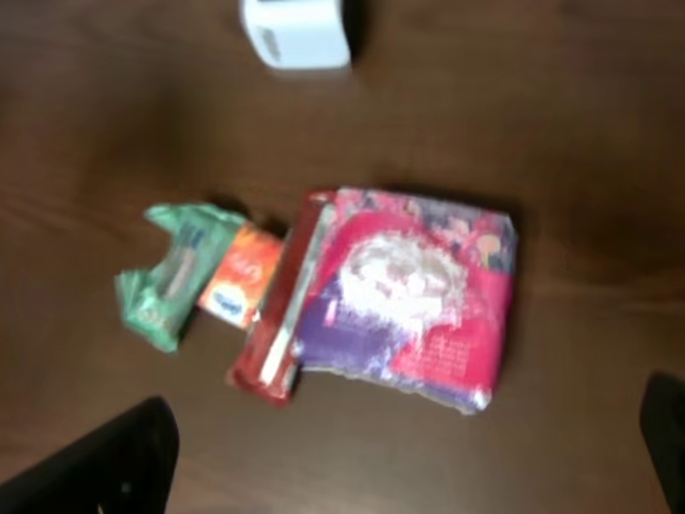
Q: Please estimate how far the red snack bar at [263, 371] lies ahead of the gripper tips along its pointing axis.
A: roughly 19.6 cm
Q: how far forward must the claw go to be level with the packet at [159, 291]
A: roughly 24.2 cm
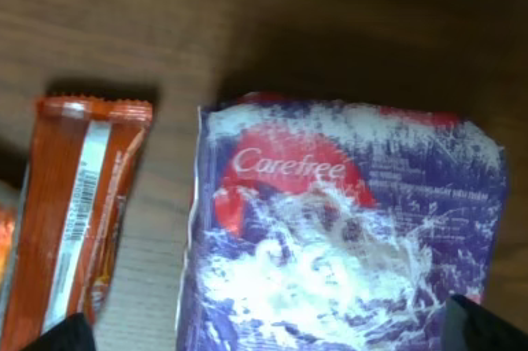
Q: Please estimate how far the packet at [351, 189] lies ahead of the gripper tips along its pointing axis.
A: roughly 7.3 cm
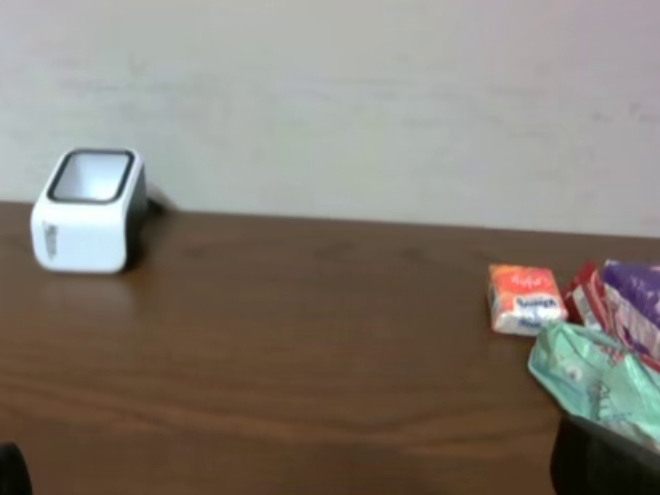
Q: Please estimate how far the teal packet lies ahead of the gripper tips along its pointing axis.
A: roughly 20.8 cm
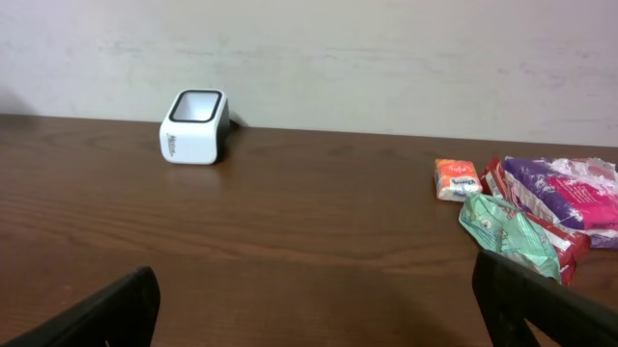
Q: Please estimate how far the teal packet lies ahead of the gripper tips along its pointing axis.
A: roughly 19.7 cm
